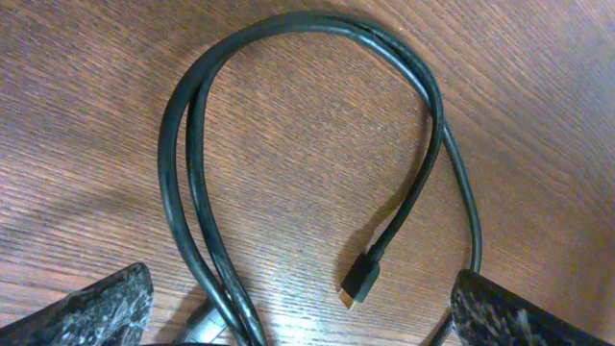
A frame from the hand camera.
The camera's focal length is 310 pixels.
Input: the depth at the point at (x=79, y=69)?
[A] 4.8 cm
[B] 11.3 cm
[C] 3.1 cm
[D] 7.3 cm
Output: B
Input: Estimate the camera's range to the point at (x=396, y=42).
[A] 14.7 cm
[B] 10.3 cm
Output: A
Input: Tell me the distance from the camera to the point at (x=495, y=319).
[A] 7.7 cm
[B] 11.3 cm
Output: A
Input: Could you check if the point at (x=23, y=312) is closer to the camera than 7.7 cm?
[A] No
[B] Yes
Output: A
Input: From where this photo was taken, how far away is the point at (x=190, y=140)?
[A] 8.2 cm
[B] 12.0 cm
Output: B
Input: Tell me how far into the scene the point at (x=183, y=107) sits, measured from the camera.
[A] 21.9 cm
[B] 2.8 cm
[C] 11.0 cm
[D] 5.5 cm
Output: C
